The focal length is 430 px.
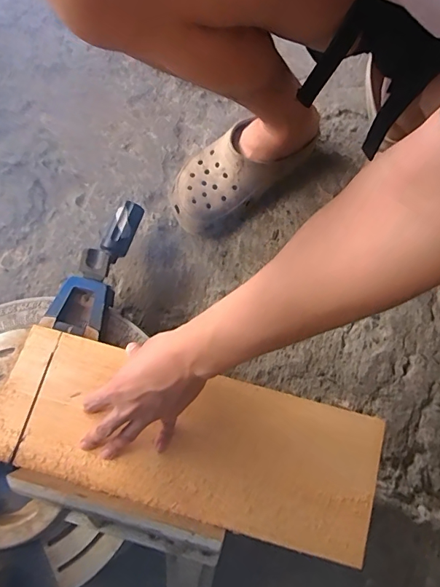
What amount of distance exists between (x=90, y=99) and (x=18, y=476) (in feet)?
1.81

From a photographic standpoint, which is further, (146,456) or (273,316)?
(146,456)

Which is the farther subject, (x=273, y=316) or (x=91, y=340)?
(x=91, y=340)

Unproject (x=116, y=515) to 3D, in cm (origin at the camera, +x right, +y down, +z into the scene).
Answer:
(-10.0, 21.7, 44.0)

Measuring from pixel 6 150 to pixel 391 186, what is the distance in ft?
2.14

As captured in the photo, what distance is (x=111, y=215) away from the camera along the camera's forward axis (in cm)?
64.3

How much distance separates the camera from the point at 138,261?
630 mm

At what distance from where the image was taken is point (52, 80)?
2.268 ft

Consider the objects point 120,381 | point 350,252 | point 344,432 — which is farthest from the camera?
point 344,432

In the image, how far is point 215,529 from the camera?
1.508 ft

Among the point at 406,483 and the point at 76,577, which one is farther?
the point at 406,483

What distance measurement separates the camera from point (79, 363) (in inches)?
19.80

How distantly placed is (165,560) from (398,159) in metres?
0.53

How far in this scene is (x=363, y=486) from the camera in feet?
1.51

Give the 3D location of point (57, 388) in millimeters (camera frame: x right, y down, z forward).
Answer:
(-183, 106, 497)

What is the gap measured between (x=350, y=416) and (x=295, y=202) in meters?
0.32

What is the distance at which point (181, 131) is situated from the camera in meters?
0.67

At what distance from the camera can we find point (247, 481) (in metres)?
0.47

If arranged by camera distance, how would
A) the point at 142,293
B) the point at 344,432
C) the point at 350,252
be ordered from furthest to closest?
1. the point at 142,293
2. the point at 344,432
3. the point at 350,252

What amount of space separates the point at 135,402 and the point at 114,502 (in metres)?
0.12

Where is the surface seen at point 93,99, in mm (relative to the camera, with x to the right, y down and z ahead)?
(-205, -316, 682)

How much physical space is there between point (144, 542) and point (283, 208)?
45.9cm

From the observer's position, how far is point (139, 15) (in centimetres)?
25.4
